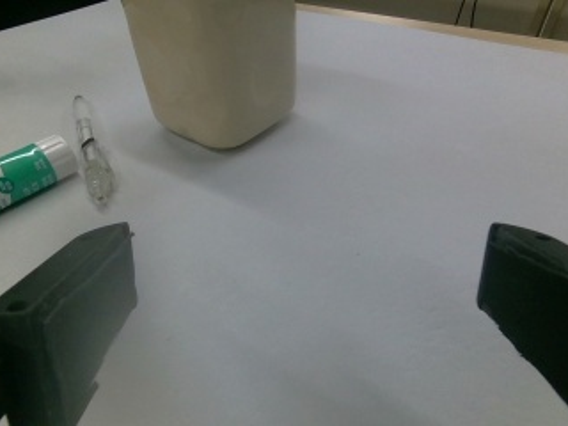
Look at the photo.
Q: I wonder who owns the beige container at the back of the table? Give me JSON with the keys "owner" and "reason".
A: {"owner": null, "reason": "The photo can't show who owns the container, so I can't tell."}
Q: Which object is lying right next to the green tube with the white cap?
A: A clear, see-through pen is lying next to the green tube.
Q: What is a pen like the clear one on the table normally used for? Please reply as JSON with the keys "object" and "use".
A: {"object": "pen", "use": "writing or drawing"}
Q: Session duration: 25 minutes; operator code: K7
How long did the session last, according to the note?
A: The session lasted 25 minutes.
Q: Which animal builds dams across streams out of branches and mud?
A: Beavers build dams across streams out of branches and mud.
Q: Given the cup near column 217, row 66 and the surface at column 226, row 387, return the one closer to the camera.
A: the surface at column 226, row 387
Q: The surface at column 384, row 309 is how far from the camera (centimeters)?
A: around 15.5 cm
